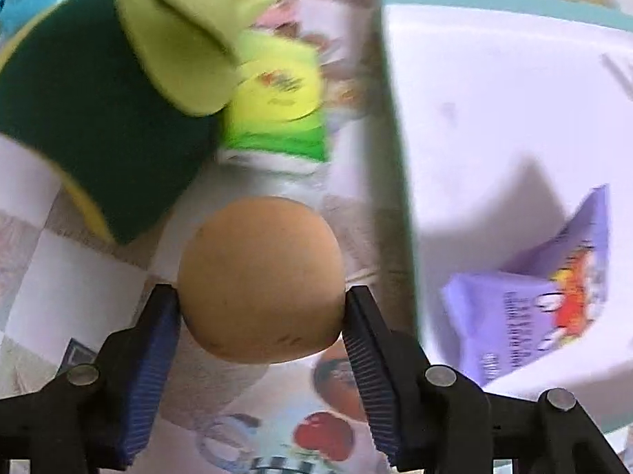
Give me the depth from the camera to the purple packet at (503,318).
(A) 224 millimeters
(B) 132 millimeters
(B) 132 millimeters
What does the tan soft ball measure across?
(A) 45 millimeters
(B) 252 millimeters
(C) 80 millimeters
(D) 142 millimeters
(A) 45 millimeters
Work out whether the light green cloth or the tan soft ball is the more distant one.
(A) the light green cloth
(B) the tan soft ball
(A) the light green cloth
